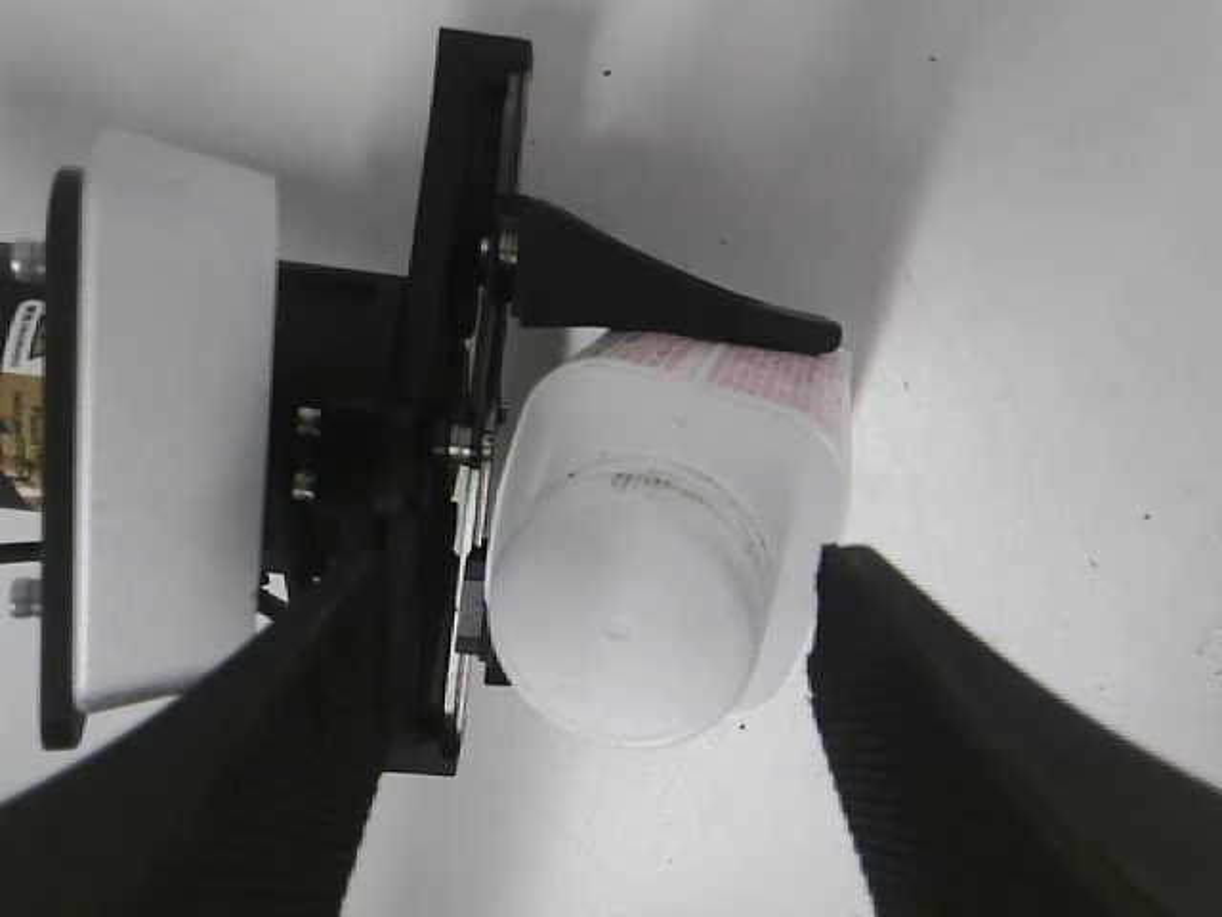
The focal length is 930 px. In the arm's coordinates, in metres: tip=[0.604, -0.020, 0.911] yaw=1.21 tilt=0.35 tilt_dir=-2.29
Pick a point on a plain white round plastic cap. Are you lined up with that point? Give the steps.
Plain white round plastic cap: pixel (625, 606)
Where the gripper would land: (622, 593)
Offset right in the picture ≈ 0.001 m
Offset up in the picture ≈ -0.002 m
Picture right, in the arm's axes = (cos(yaw), sin(yaw)) = (cos(1.21), sin(1.21)) = (0.353, 0.936)
Picture up, in the arm's axes = (-sin(yaw), cos(yaw)) = (-0.936, 0.353)
Move = offset right · picture right + offset up · picture up = 0.001 · (0.353, 0.936) + (-0.002) · (-0.936, 0.353) = (0.002, 0.000) m
Target = tip + move = (0.604, -0.020) + (0.002, 0.000) = (0.606, -0.020) m
Length of the move = √(0.002² + 0.000²) = 0.002 m
Lined up (within 0.02 m)? 0.002 < 0.02, so yes
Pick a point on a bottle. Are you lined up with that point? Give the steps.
Bottle: pixel (673, 497)
Where the gripper would land: (622, 593)
Offset right in the picture ≈ 0.005 m
Offset up in the picture ≈ 0.012 m
Picture right, in the arm's axes = (cos(yaw), sin(yaw)) = (cos(1.21), sin(1.21)) = (0.353, 0.936)
Picture up, in the arm's axes = (-sin(yaw), cos(yaw)) = (-0.936, 0.353)
Move = offset right · picture right + offset up · picture up = 0.005 · (0.353, 0.936) + 0.012 · (-0.936, 0.353) = (-0.009, 0.009) m
Target = tip + move = (0.604, -0.020) + (-0.009, 0.009) = (0.595, -0.011) m
Length of the move = √((-0.009)² + 0.009²) = 0.013 m
Lined up (within 0.02 m)? 0.013 < 0.02, so yes
